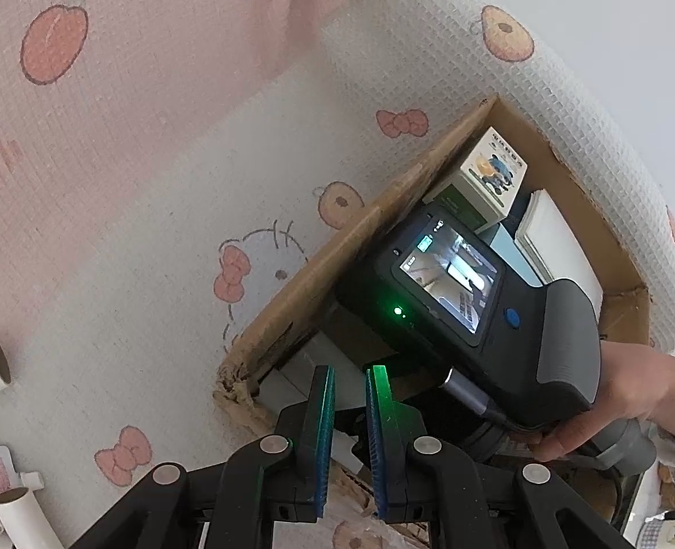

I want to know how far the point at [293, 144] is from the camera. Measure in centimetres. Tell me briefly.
About 38.2 cm.
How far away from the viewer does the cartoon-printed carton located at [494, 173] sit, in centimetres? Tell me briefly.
The cartoon-printed carton located at [494, 173] sits about 23.5 cm away.
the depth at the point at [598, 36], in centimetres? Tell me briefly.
Somewhere near 23.3 cm.
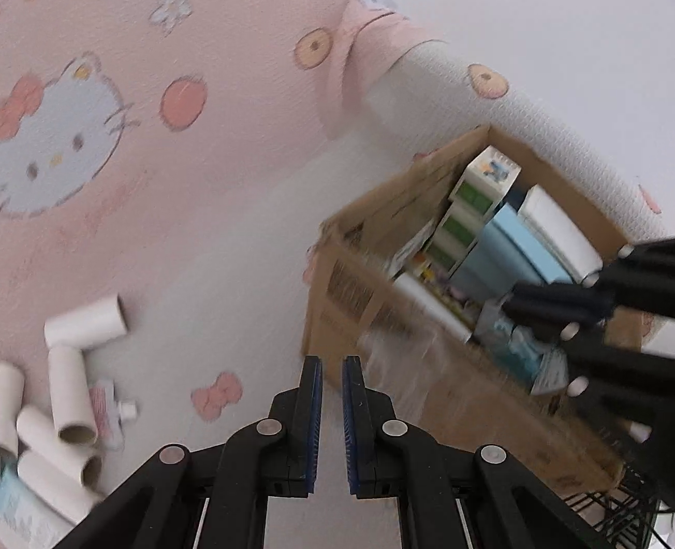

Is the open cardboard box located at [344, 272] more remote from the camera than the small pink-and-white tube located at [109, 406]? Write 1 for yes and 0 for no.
0
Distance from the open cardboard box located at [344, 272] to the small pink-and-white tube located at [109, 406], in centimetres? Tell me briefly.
That's roughly 28.0 cm.
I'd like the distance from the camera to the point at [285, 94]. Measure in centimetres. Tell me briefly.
I'd estimate 41.2 cm.
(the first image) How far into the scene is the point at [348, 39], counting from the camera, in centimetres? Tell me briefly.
Roughly 29.7 cm.
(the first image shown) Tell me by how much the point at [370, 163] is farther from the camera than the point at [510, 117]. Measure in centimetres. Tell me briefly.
About 13.6 cm.
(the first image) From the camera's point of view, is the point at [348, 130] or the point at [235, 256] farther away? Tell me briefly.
The point at [348, 130] is more distant.
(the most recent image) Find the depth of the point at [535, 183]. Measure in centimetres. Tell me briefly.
It's 30.7 cm away.
